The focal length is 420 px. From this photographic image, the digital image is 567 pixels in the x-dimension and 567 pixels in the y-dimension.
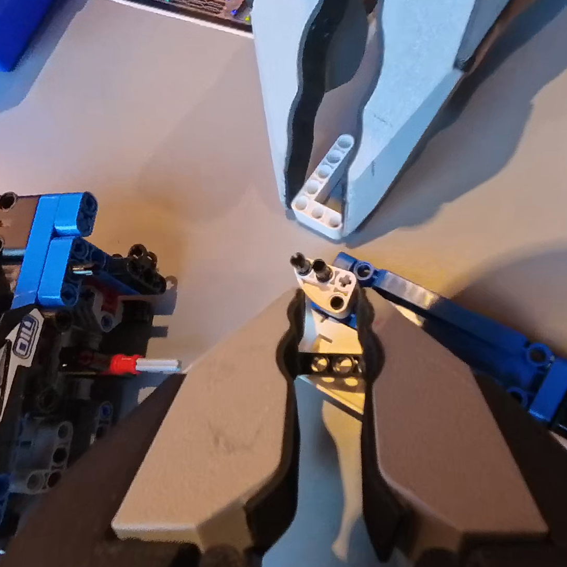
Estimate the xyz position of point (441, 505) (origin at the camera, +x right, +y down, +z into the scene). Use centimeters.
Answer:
(2.5, 3.6, 6.1)

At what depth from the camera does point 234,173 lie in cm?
19.6

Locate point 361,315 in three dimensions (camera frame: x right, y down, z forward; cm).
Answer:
(2.4, 1.0, 12.1)

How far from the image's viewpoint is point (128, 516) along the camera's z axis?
6.5cm

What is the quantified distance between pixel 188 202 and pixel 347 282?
8.9cm

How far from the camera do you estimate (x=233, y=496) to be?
0.066 metres

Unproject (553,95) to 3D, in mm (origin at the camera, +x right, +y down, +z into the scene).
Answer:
(109, -74, 166)

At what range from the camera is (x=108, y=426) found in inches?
6.28

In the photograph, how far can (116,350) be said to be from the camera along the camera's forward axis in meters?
0.178

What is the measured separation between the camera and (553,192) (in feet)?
0.495

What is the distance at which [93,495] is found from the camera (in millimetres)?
69

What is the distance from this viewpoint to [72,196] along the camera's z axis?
5.84 inches

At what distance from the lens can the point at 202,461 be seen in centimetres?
7.3
